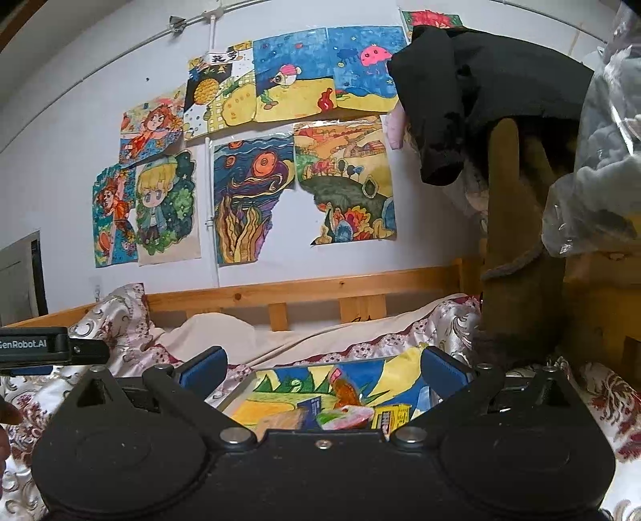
Estimate how far from the lens the tray seen at x=281, y=379 is. No need to be exact.

585 mm

Estimate depth: the yellow pack seen at x=391, y=417. No need to be exact.

379 mm

Find the distance between the surface at x=263, y=88 and the camera. No need to be exact.

795 mm

Looking at this photo, what's the depth of the orange snack bag seen at x=347, y=391? No need to be exact.

430 mm

Range to the brown post seen at x=517, y=241? No need to be exact.

335 mm

Looking from the camera, how much further away is the surface at x=470, y=161 than the surface at x=349, y=422? No need to be exact.

84 mm

Identify whichever of the surface at x=191, y=147 and the pink-green pack seen at x=345, y=417 lies farther from the camera.

the surface at x=191, y=147

What's the camera depth reading for the surface at x=280, y=426? No need to be exact.

397 mm

